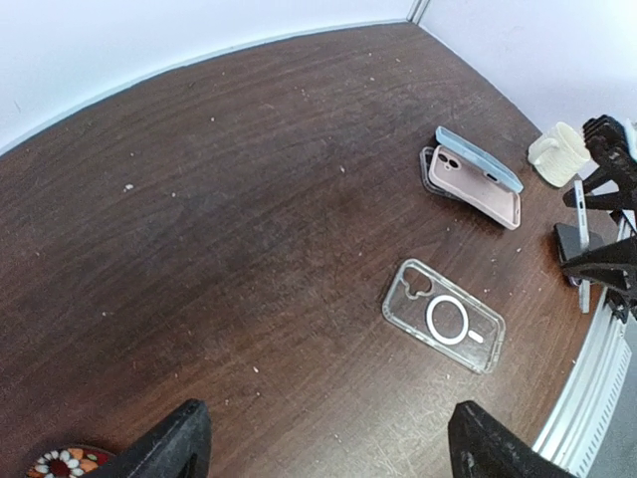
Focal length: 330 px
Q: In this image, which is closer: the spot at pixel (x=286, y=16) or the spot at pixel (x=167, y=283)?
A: spot at pixel (x=167, y=283)
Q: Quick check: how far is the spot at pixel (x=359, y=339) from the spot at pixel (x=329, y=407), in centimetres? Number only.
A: 7.2
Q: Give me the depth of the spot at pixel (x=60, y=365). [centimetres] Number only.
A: 22.7
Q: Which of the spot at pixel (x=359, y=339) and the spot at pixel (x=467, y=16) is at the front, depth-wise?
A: spot at pixel (x=359, y=339)
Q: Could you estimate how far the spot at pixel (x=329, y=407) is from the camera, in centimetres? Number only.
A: 28.0
